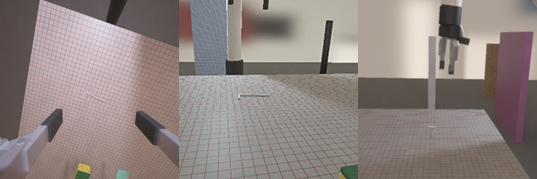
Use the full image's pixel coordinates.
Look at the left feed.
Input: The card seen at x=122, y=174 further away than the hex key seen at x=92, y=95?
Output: Yes
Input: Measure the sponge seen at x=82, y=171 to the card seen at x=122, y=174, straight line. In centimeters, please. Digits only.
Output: 19.5
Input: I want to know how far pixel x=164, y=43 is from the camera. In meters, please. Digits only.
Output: 0.279
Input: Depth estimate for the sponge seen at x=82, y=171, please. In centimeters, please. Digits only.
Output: 37.2
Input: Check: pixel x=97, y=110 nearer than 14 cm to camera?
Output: No
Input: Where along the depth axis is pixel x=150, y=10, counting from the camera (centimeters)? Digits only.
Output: 80.0
